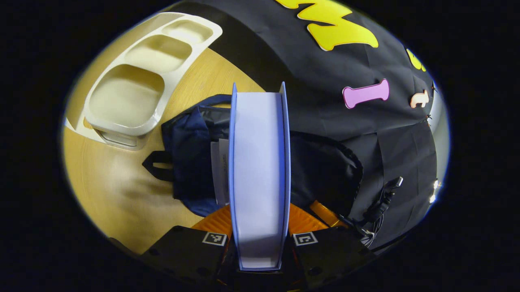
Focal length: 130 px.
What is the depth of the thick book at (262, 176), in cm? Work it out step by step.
Physical size ≈ 4.4 cm
Endpoints: (228, 176), (290, 176)
Apparent size = 290 - 228 = 62 px
Depth = focal length · physical size / apparent size = 130 · 4.4 / 62 = 9.2 cm
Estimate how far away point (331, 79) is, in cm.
40.2
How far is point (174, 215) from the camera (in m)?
0.19
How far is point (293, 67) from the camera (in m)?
0.39
